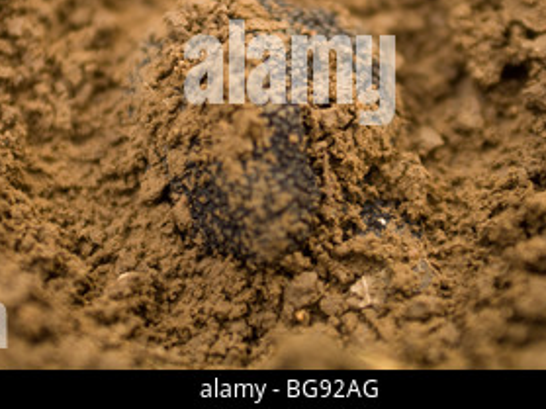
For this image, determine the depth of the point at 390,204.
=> 13cm
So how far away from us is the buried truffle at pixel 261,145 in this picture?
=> 12cm
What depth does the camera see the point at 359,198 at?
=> 12cm
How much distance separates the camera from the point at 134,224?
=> 13cm
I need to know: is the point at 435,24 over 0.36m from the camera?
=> nope
